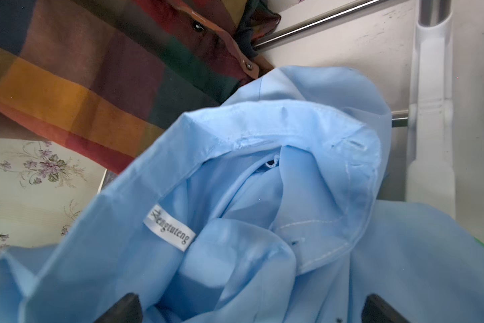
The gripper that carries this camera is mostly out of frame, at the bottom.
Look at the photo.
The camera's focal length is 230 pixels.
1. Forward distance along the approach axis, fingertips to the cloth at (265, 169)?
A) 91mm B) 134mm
A) 91mm
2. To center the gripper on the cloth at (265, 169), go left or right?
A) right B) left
A) right
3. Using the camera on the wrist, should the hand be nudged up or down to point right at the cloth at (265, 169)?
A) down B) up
B) up
